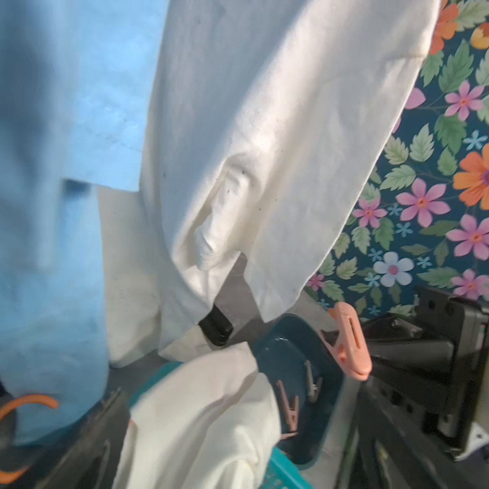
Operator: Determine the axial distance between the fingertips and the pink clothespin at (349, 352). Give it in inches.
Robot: 2.8 in
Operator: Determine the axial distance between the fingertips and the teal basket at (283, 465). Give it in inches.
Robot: 4.6 in
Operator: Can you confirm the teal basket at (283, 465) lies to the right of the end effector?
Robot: yes
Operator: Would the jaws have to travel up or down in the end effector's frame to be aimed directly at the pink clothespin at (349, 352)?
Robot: down
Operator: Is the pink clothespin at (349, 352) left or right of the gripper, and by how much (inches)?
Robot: 2.7 in right
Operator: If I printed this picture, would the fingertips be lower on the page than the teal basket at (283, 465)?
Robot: no
